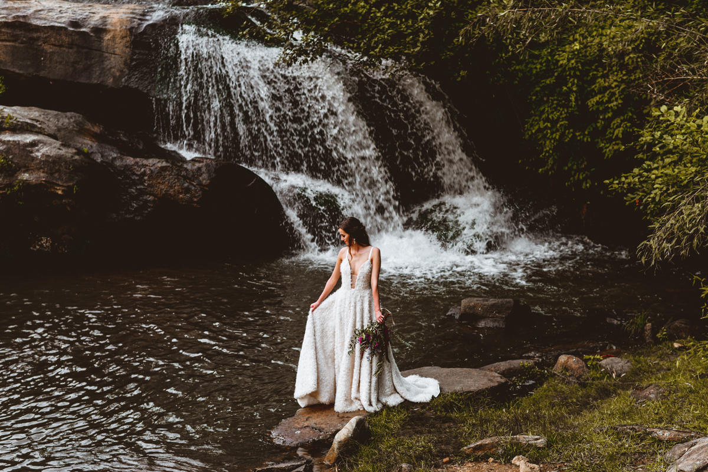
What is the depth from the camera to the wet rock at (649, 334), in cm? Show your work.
Edge pixels: (647, 322), (649, 343)
Real size across the view ≈ 33.6 cm
Size in the image = √((649 - 647)² + (343 - 322)²) = 21 px
Focal length ≈ 500 px
Depth = focal length · real size / size in the image = 500 · 33.6 / 21 = 800.0 cm
